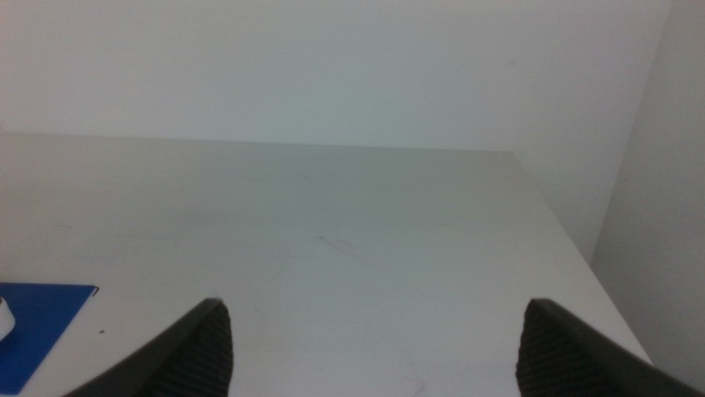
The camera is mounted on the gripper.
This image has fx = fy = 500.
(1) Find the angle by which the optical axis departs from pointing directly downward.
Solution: 62°
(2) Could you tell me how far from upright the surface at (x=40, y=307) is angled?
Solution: 90°
